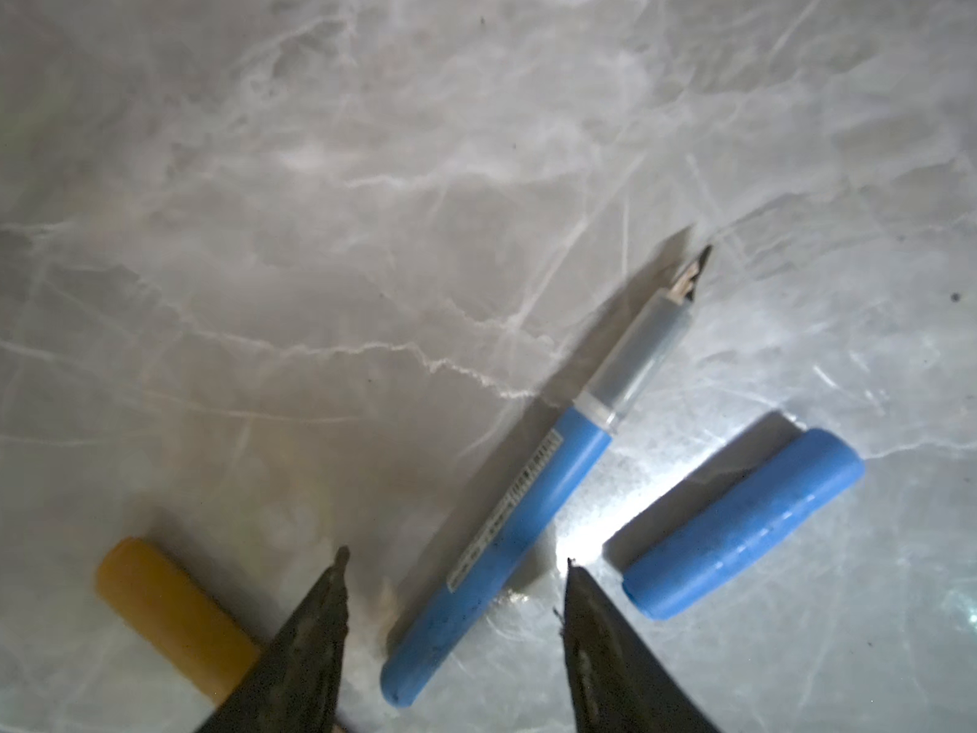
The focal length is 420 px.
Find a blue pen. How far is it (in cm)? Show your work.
Location: (561, 462)
Opposite edges: (385, 697), (697, 280)
Apparent size = sqrt((697 - 385)**2 + (697 - 280)**2) = 521 px
Actual size ~ 11.9 cm
Depth = focal length * actual size / apparent size = 420 * 11.9 / 521 = 9.6 cm
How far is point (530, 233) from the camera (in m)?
0.096
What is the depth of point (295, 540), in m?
0.103
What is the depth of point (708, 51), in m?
0.092
